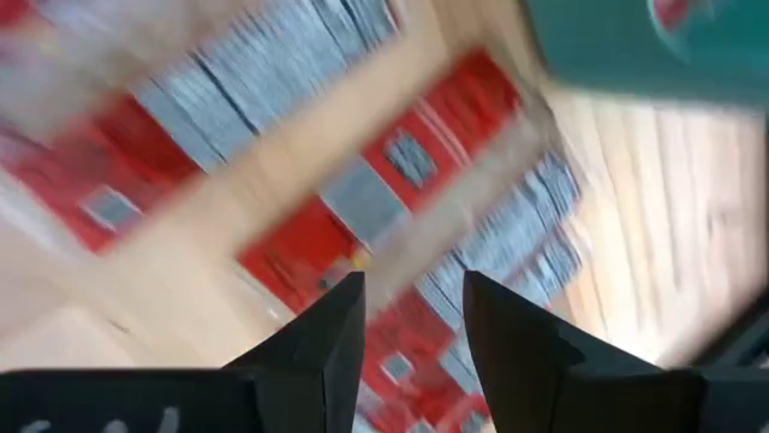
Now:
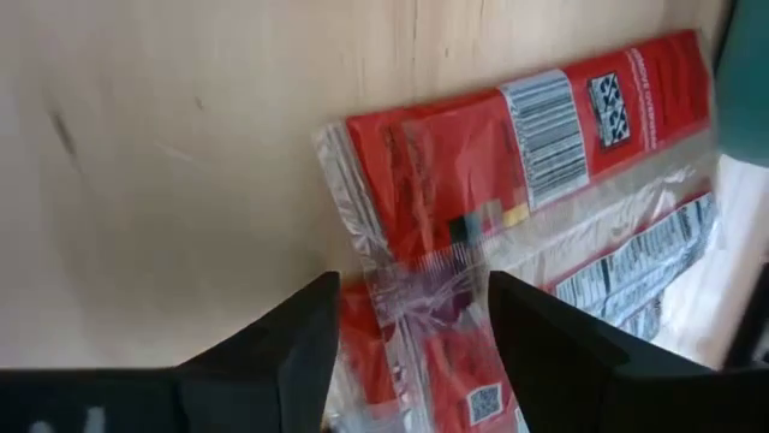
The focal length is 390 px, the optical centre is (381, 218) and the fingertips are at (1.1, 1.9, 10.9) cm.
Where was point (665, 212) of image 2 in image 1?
[504, 192]
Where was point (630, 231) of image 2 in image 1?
[469, 224]
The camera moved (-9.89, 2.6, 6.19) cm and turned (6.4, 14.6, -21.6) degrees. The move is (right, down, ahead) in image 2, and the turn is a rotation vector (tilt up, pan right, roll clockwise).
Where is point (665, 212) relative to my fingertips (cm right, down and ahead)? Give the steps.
Match in image 1: (504, 192)
Lens distortion: small
Without the rotation = (504, 192) rotated by (-6.4, -14.6, 21.6) degrees = (396, 262)
Disparity in x = 396 − 665 = -269 px
Pixels from centre = 396 − 381 = 15 px
Depth = (focal length × move right − pixels from centre × move ahead) / disparity = (390 × (-9.89) − 15 × 6.19) / (-269) = (-3857.1 − 92.85) / (-269) = -3949.95 / (-269) = 14.7 cm
Right of the camera = (x − centre x) × depth / focal length = (665 − 381) × 14.7 / 390 = 10.7 cm
Down from the camera = (y − centre y) × depth / focal length = (212 − 218) × 14.7 / 390 = -0.2 cm
From the fingertips = (right, down, depth) − fingertips = (10.7, -0.2, 14.7) − (1.1, 1.9, 10.9) = (9.6, -2.1, 3.8) cm
Is that point where the fingertips would close? no
